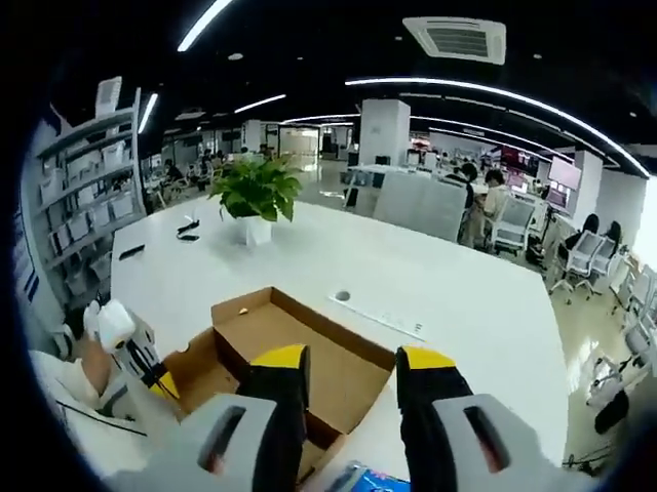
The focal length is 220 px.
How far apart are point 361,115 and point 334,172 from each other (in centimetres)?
180.3

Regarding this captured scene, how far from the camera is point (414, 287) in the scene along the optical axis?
2.036 ft

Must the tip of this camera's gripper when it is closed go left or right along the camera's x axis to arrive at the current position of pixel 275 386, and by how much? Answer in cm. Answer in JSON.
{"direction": "left", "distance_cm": 3.8}

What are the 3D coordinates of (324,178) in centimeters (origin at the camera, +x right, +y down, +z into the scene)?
(-56.0, -185.1, 538.8)

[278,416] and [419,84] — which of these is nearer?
[278,416]

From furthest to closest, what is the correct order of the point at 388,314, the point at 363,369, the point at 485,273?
the point at 485,273, the point at 388,314, the point at 363,369

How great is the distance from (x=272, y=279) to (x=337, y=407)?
0.45m

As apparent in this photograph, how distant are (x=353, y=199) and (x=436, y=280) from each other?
3.53m

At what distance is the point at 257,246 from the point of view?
79.4 centimetres

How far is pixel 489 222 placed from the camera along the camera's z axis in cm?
213.5

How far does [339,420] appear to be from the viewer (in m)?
0.21

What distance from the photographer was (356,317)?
19.94 inches

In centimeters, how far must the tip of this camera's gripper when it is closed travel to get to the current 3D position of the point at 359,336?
24.2

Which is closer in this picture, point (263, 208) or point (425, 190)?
point (263, 208)

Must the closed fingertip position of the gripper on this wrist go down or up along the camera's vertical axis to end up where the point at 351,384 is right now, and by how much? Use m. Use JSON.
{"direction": "down", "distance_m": 0.150}

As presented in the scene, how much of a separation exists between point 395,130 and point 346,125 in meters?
1.35

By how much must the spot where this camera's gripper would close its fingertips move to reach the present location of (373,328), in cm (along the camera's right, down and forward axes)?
(5.0, 12.7, 34.9)

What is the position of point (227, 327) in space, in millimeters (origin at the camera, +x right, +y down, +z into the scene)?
(-217, 142, 333)

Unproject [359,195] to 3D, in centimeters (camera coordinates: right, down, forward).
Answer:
(25.5, -105.3, 405.9)

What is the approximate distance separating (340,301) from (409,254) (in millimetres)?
372

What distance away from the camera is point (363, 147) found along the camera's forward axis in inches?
209.99

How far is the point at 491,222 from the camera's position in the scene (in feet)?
6.54

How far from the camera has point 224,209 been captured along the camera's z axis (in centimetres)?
118.5

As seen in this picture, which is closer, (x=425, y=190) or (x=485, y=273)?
(x=485, y=273)

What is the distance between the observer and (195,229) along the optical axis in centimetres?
91.2

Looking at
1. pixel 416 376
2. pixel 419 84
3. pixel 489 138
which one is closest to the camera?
pixel 416 376

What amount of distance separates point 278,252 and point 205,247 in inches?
13.24
